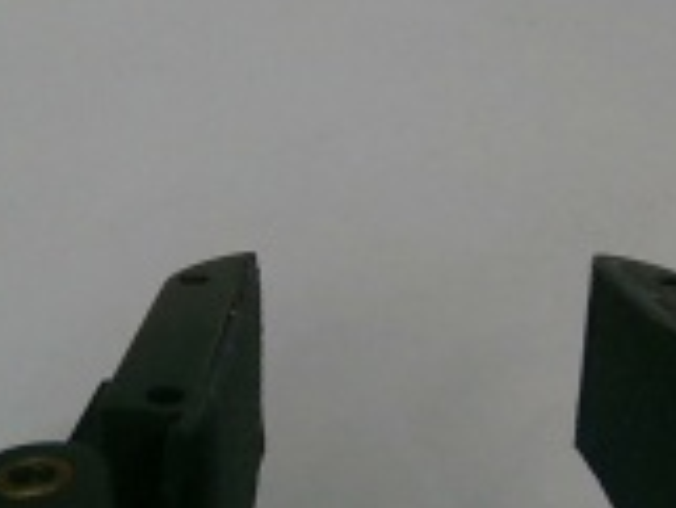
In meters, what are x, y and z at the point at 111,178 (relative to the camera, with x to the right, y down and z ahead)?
(-0.044, -0.014, 0.180)

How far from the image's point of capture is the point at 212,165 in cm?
18.4

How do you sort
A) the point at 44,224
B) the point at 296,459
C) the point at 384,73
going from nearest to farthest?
the point at 296,459, the point at 44,224, the point at 384,73

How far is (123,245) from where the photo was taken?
6.74 inches

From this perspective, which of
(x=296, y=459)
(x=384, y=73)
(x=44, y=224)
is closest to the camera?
(x=296, y=459)

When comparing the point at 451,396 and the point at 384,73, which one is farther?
the point at 384,73

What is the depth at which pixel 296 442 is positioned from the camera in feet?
0.492

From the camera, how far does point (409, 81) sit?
202 mm

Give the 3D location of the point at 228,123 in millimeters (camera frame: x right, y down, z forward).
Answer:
(-22, -26, 191)

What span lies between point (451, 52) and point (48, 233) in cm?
9.7

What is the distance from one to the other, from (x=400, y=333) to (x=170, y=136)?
6.3 centimetres

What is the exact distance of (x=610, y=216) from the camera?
0.184m

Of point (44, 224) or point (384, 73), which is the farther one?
point (384, 73)

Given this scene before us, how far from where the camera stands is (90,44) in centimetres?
20.2

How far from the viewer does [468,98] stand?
20.0 cm

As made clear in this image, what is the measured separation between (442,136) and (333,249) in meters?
0.038

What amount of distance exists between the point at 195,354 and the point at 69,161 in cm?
10.9

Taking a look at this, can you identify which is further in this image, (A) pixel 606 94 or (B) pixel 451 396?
(A) pixel 606 94

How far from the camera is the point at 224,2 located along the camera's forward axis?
8.39 inches

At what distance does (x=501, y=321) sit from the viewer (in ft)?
0.548

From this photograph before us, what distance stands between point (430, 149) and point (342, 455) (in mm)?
71

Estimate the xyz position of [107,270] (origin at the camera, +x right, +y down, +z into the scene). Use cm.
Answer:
(-4.2, 0.3, 16.8)

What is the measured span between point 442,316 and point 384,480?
34 millimetres
